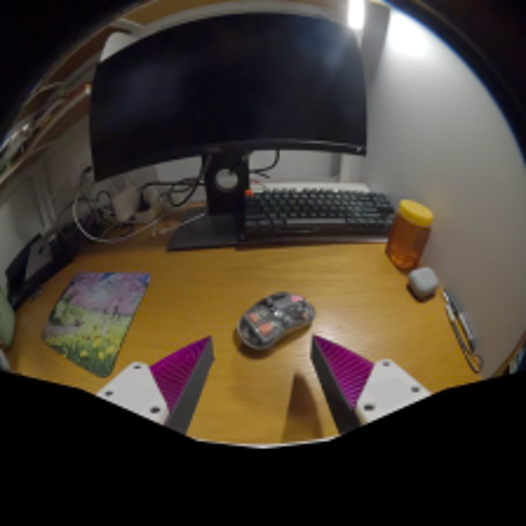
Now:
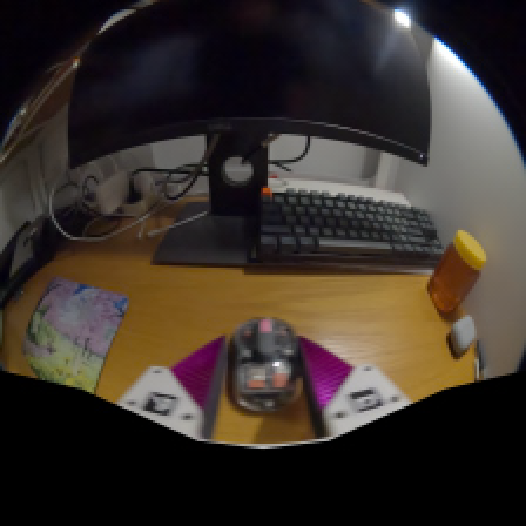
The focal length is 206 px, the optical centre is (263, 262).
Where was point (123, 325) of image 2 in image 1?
[146, 292]
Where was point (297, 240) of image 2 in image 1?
[271, 222]
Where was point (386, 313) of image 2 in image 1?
[344, 268]
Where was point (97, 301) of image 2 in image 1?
[124, 281]
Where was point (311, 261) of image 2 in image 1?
[283, 237]
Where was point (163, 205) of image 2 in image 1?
[169, 212]
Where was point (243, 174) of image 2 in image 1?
[230, 182]
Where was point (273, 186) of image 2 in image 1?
[254, 189]
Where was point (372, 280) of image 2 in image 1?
[333, 248]
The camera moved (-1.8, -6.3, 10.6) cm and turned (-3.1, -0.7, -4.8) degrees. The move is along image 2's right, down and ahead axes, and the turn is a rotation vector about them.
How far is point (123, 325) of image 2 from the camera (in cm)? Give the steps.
Match in image 1: (146, 292)
Lens distortion: too large to triangulate
Depth by eye ≈ 20.7 cm
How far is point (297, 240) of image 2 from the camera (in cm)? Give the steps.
Match in image 1: (271, 222)
Lens distortion: small
Corrected for the turn = (271, 222) rotated by (3.1, 0.7, 4.8) degrees = (277, 211)
Disparity in y = 211 − 240 = -29 px
Pixels from centre = 211 − 262 = -51 px
Depth = (focal length × move down − pixels from centre × move ahead) ÷ disparity = (206 × (-6.3) − (-51) × 10.6) ÷ (-29) = (-1297.8 − (-540.6)) ÷ (-29) = -757.2 ÷ (-29) = 26.1 cm
